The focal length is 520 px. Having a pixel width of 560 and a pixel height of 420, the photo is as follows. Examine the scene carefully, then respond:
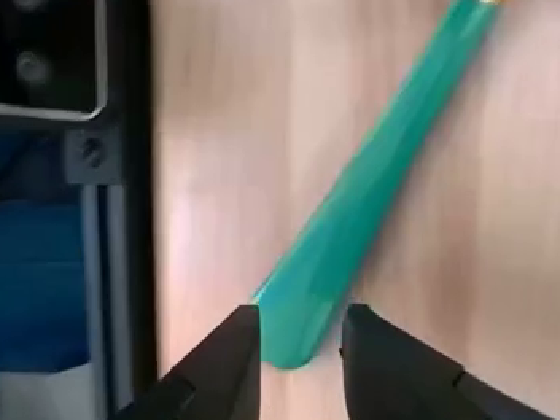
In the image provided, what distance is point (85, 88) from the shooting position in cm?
14.4

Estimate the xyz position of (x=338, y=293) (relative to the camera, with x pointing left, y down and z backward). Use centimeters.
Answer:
(-1.4, 2.1, -13.0)

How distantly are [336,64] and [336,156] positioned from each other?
0.89 inches

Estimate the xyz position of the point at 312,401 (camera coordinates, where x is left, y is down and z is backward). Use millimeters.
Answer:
(-9, 53, -143)

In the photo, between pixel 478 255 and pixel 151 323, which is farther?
pixel 151 323

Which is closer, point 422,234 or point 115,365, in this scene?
point 422,234

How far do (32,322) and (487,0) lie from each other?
0.570 metres

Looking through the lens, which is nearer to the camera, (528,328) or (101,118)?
(528,328)

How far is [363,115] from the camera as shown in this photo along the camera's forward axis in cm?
13.0

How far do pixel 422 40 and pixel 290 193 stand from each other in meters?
0.049

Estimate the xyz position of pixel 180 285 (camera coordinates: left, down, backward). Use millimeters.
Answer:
(31, 24, -162)

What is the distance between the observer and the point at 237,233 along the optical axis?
15.0 centimetres

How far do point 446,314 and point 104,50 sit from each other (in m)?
0.116

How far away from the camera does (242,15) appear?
14.4cm

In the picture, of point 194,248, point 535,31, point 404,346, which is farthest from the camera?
point 194,248

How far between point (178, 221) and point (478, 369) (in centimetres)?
9.3

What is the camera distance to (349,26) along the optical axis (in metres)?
0.130

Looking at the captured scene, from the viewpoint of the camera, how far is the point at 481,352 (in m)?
0.119

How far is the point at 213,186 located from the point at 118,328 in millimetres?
60

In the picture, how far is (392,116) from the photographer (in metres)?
0.120

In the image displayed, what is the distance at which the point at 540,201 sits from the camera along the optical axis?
0.368 ft

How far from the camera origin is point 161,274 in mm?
166

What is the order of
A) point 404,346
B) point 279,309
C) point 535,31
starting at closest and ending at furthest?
point 404,346 < point 535,31 < point 279,309
